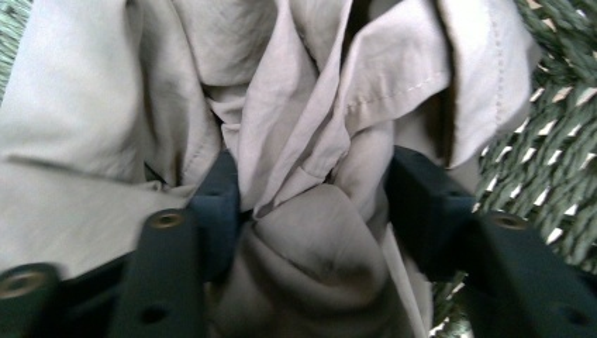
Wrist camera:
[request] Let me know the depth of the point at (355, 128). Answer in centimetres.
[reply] about 8.5 centimetres
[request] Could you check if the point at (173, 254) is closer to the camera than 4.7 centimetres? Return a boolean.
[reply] false
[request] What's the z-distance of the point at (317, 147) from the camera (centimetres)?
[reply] about 8.4 centimetres
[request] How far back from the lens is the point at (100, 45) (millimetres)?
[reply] about 94 millimetres
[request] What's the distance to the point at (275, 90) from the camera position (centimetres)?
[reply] about 8.6 centimetres
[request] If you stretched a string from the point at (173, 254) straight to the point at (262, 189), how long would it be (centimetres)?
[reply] about 3.4 centimetres
